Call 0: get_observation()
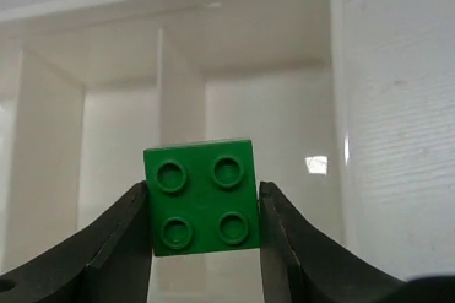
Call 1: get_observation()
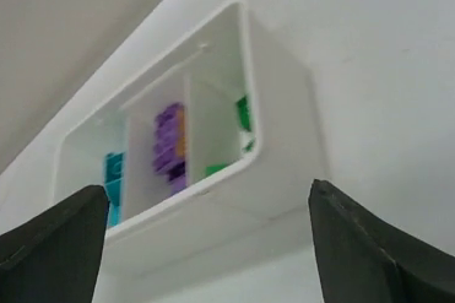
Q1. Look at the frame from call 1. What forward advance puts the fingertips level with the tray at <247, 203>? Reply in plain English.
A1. Roughly 9.6 centimetres ahead of the tips.

